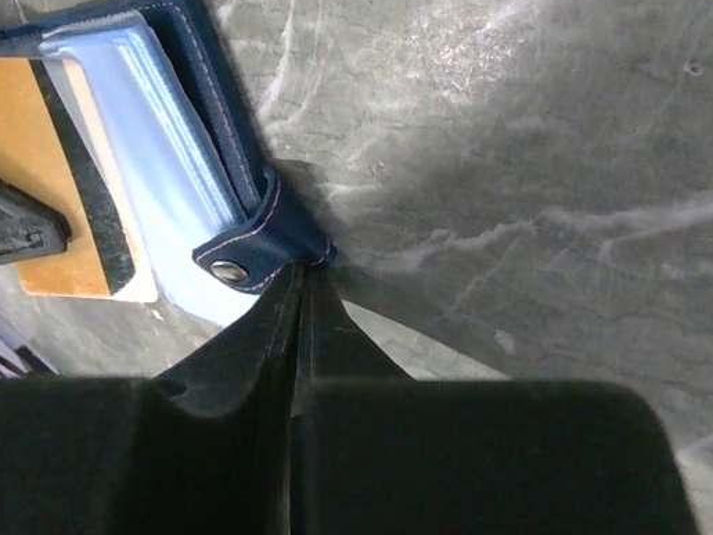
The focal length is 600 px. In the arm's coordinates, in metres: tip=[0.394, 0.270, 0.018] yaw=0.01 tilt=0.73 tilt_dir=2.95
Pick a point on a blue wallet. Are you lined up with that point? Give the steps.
Blue wallet: pixel (274, 236)
Going straight down, the gripper lands at: (314, 266)
Offset right in the image ~ -0.003 m
Offset up in the image ~ 0.017 m
Image right, in the arm's axes = (cos(yaw), sin(yaw)) = (cos(0.01), sin(0.01)) = (1.000, 0.010)
Image up, in the arm's axes = (-sin(yaw), cos(yaw)) = (-0.010, 1.000)
Move = offset right * image right + offset up * image up = -0.003 * (1.000, 0.010) + 0.017 * (-0.010, 1.000) = (-0.003, 0.017) m
Target = tip + move = (0.394, 0.270) + (-0.003, 0.017) = (0.391, 0.287) m
Distance to move = sqrt((-0.003)**2 + 0.017**2) = 0.017 m
Lined up (within 0.02 m)? 0.017 < 0.02, so yes
